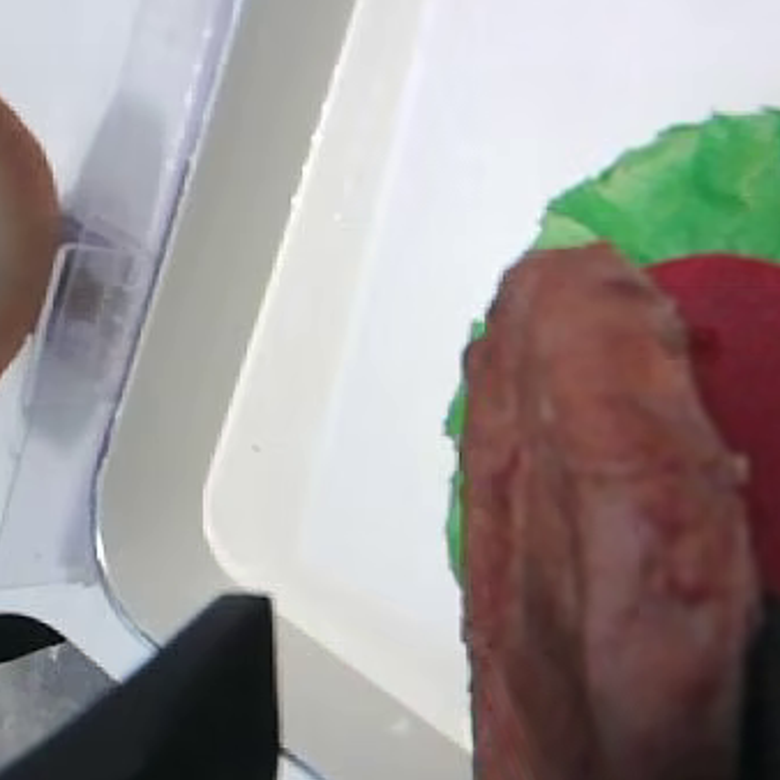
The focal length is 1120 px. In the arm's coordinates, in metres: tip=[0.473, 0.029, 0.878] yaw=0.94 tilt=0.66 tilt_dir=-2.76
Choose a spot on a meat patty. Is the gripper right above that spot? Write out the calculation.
Meat patty: pixel (612, 580)
Spot straight below the gripper: (494, 666)
Gap right in the image ≈ 0.021 m
Gap up in the image ≈ 0.013 m
Image right, in the arm's axes = (cos(yaw), sin(yaw)) = (cos(0.94), sin(0.94)) = (0.590, 0.808)
Image up, in the arm's axes = (-sin(yaw), cos(yaw)) = (-0.808, 0.590)
Move = gap right × image right + gap up × image up = 0.021 × (0.590, 0.808) + 0.013 × (-0.808, 0.590) = (0.002, 0.025) m
New position = tip + move = (0.473, 0.029) + (0.002, 0.025) = (0.475, 0.054) m
Distance to move = √(0.002² + 0.025²) = 0.025 m
Lined up (within 0.02 m)? 0.025 ≥ 0.02, so no
